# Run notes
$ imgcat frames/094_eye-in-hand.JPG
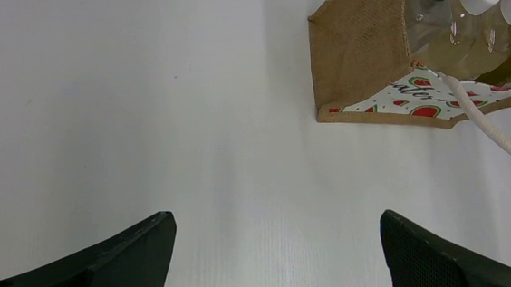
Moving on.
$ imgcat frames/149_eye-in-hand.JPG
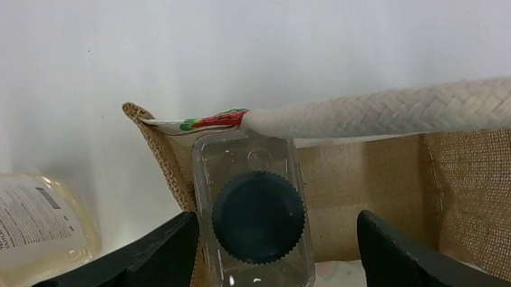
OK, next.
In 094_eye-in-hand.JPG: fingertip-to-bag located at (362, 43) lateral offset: 8.7 cm to the right
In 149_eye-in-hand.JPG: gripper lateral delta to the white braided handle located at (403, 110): 2.7 cm to the right
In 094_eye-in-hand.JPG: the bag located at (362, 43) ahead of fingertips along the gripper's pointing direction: 24.4 cm
